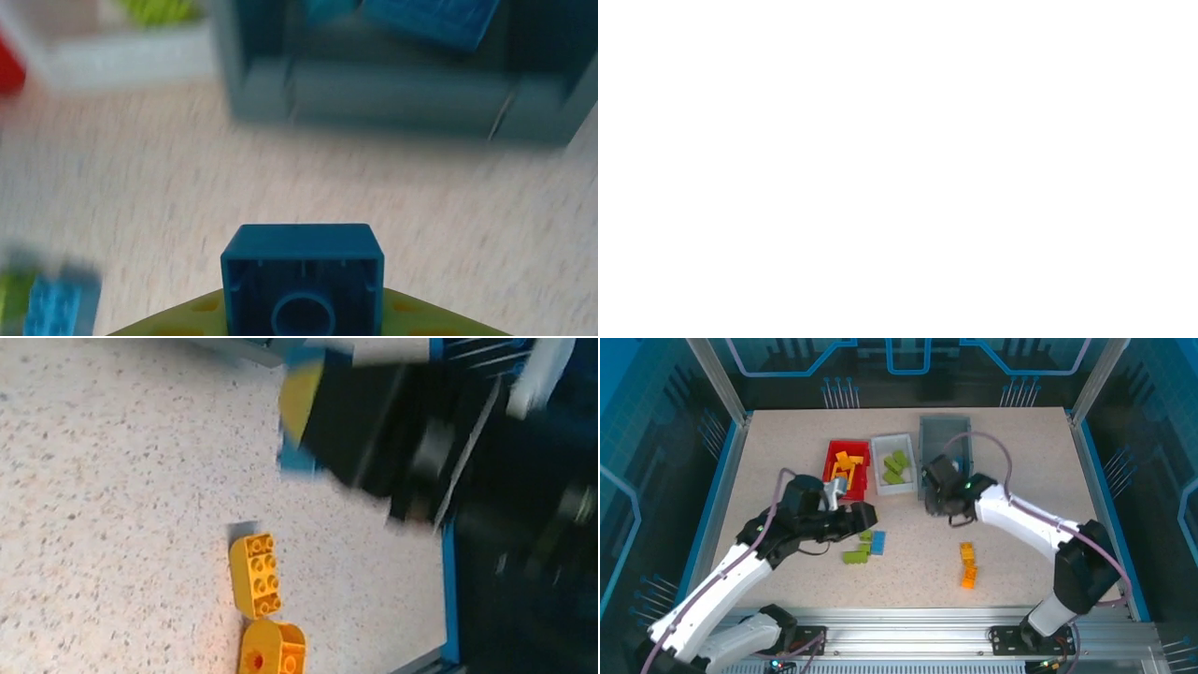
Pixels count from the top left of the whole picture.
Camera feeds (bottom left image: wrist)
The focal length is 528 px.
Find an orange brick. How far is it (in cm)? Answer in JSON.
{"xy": [261, 574], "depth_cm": 40.3}
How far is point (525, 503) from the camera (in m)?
0.195
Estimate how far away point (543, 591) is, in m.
0.678
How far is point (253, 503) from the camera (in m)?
0.427
